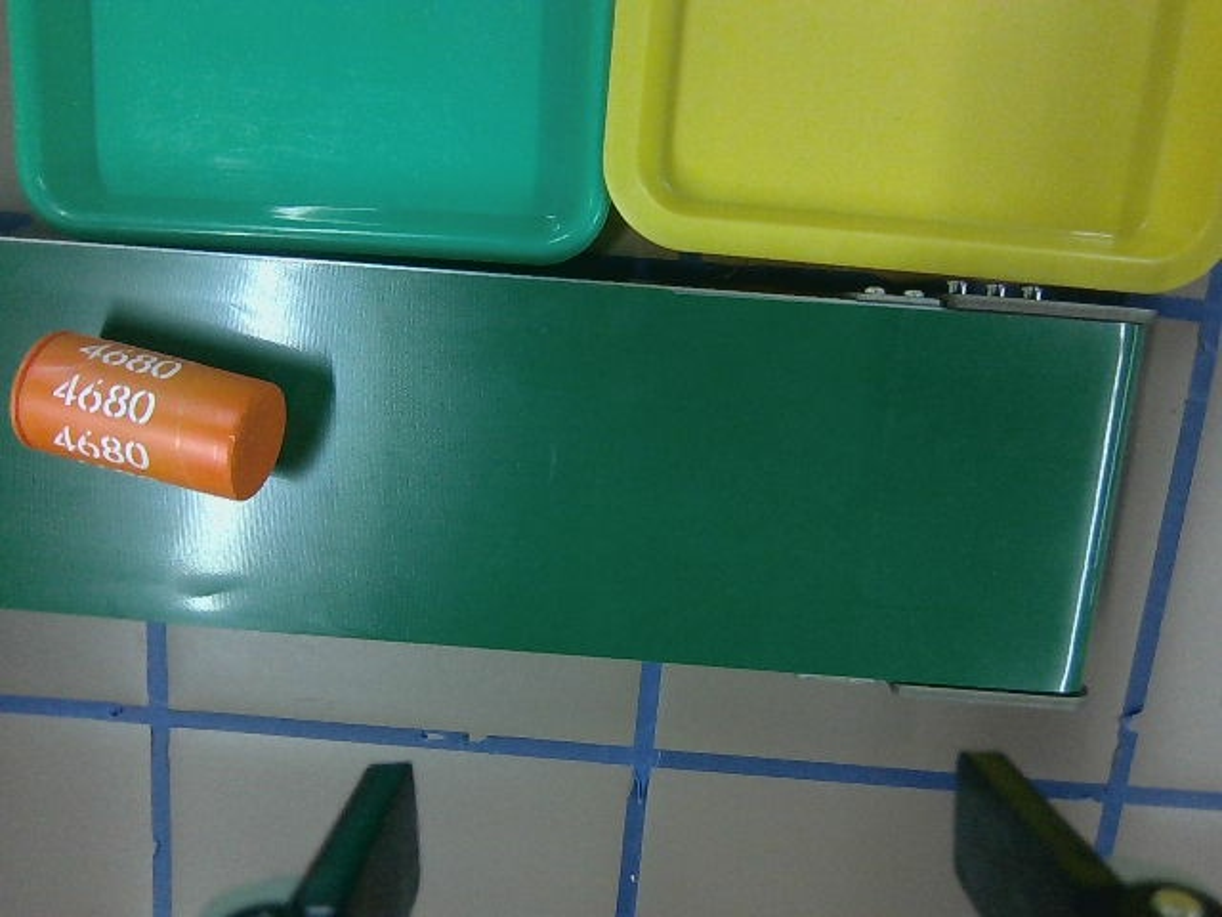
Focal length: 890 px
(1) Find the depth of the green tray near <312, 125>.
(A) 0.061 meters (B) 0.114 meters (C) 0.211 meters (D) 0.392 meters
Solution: D
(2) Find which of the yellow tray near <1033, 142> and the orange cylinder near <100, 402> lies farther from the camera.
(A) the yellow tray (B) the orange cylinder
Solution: A
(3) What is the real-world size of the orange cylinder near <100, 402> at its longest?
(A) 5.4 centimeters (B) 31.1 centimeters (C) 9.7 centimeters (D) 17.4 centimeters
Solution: C
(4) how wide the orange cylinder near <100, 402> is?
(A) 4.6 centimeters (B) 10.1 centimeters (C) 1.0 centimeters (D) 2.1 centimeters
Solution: A
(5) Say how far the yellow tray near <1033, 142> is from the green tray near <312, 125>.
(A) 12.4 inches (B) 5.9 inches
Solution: A
